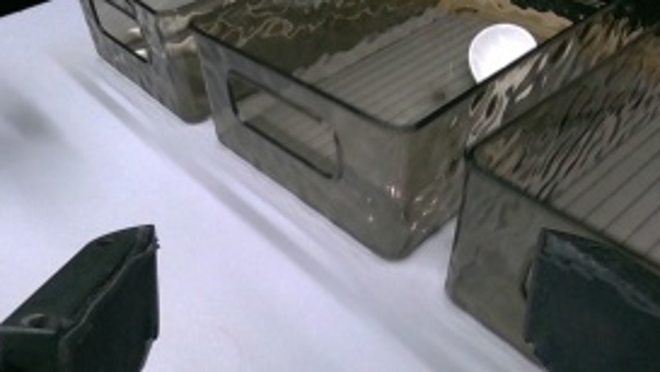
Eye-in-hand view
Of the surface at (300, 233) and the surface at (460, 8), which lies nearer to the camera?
surface at (300, 233)
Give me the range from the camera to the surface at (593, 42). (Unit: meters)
0.278
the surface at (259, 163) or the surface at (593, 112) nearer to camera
surface at (593, 112)
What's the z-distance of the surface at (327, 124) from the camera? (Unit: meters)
0.229
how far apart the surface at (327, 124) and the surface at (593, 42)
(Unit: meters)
0.149
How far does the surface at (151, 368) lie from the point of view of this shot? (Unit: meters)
0.211
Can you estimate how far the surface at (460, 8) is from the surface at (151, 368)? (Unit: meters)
0.364
